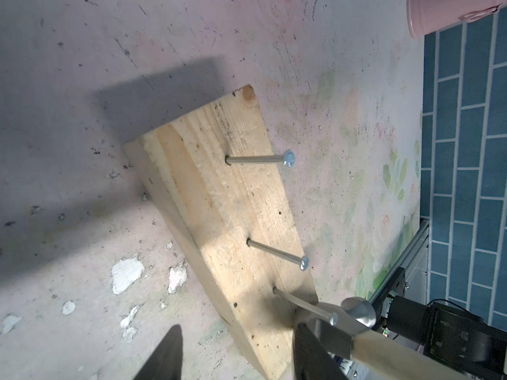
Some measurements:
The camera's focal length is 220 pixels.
- What is the distance that the fingertips are from the wooden block at pixel (222, 204)?
- about 6.3 centimeters
- am I lined up on the nail at pixel (300, 260) to within 2 centimeters
Return a boolean.
- false
- Along the approach direction, how far is the nail at pixel (300, 260) past the fingertips?
- about 2.9 centimeters
